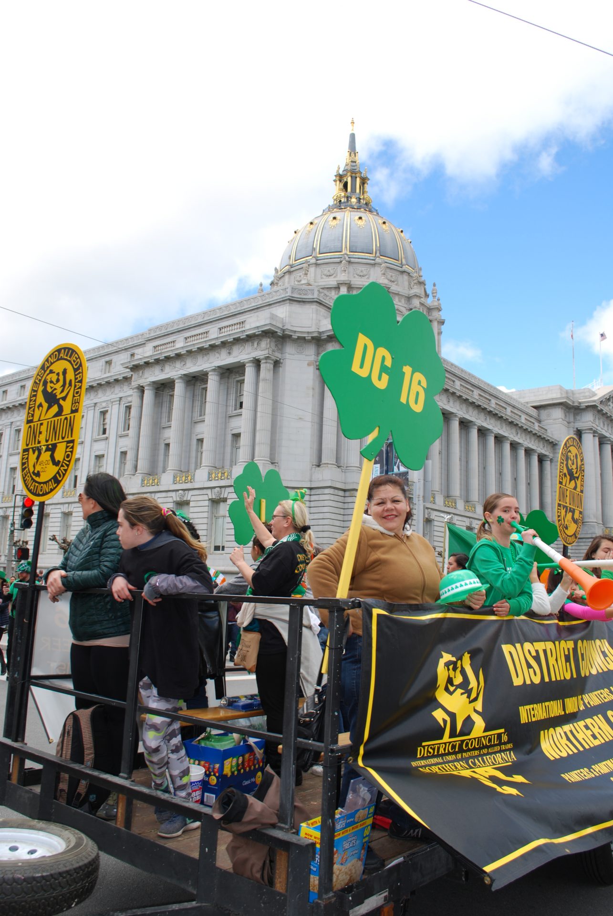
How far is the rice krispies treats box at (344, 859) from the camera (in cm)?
254.3
